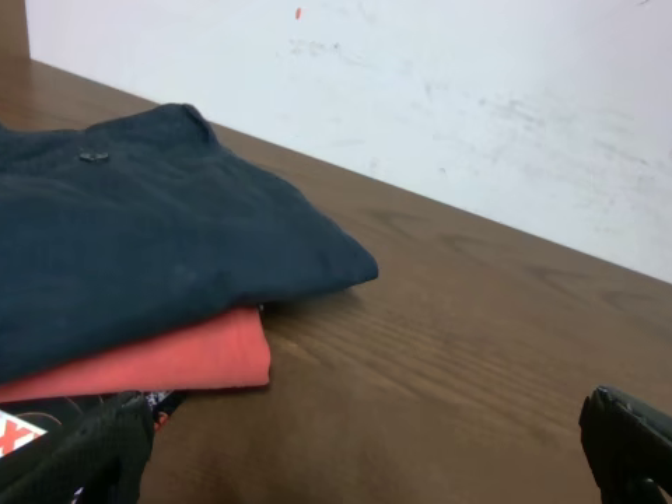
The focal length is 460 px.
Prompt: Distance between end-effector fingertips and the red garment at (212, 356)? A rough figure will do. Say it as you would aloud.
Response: One hundred seventy-four millimetres

